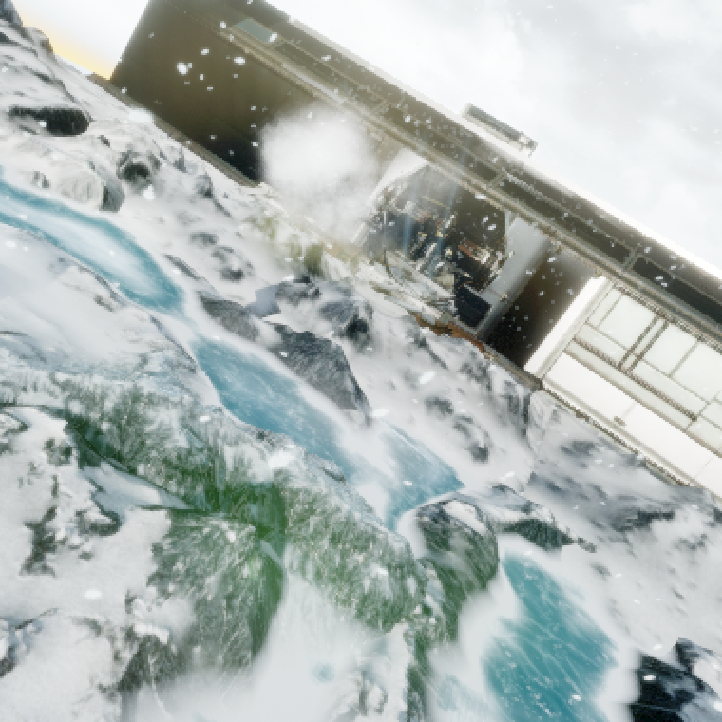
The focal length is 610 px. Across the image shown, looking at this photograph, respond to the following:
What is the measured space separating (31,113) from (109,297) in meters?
5.94

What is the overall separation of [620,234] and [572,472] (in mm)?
7442

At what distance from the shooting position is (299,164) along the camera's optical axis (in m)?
15.3

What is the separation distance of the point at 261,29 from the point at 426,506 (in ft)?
48.4

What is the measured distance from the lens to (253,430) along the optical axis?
616 centimetres

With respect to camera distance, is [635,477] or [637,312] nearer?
[635,477]

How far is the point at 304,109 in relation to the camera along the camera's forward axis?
1508 centimetres

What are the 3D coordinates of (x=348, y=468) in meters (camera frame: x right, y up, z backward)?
(-0.16, -1.25, -7.32)

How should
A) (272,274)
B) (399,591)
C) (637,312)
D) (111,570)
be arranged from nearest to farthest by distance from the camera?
(111,570) < (399,591) < (272,274) < (637,312)

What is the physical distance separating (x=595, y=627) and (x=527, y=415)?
4.73 meters

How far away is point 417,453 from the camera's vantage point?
911 centimetres

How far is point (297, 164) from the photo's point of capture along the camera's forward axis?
601 inches

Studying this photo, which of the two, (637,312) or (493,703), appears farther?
(637,312)

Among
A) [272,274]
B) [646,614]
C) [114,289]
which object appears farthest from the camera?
[272,274]

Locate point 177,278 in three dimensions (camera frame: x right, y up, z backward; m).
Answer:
(-2.83, 1.30, -9.15)

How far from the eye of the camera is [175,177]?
442 inches

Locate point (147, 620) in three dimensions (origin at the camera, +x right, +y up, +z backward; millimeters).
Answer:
(-1139, -1361, -3261)

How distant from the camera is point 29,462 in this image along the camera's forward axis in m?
3.51

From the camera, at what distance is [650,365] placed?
13.4m

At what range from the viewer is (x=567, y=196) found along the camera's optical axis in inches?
628

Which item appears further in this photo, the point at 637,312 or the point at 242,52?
the point at 242,52

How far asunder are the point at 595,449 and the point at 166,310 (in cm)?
832

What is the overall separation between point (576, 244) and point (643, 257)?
1588mm
